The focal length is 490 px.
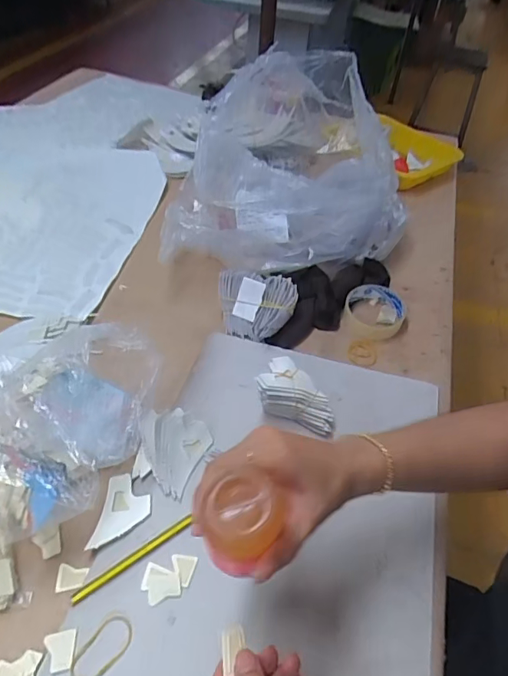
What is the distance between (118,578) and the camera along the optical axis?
432 mm

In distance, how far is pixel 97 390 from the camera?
1.648 feet

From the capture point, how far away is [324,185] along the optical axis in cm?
76.6

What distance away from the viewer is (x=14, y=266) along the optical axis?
0.718 m

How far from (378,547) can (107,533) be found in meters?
0.256

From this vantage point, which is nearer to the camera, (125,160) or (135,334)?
(135,334)

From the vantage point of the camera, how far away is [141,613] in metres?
0.418

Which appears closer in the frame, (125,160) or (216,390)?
(216,390)

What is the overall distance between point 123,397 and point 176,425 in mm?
63

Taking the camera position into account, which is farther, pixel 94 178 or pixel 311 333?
pixel 94 178

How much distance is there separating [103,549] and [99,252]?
45.7 centimetres

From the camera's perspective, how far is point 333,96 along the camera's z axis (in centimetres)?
83.9

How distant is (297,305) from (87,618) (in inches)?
16.84

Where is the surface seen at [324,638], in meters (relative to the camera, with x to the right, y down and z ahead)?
(0.060, 0.257, 0.415)

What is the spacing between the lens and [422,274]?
29.97 inches

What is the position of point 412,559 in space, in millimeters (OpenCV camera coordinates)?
(149, 208, 457)

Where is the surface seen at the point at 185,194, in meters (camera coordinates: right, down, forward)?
(-0.109, -0.229, 0.771)

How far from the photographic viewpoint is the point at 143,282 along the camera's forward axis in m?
0.713

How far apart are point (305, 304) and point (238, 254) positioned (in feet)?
0.408

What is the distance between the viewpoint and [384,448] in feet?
1.264

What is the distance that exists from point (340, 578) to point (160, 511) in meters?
0.180

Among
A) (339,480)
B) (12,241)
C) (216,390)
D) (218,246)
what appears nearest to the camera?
(339,480)

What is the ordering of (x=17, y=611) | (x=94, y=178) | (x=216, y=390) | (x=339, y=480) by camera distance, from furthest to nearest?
1. (x=94, y=178)
2. (x=216, y=390)
3. (x=17, y=611)
4. (x=339, y=480)
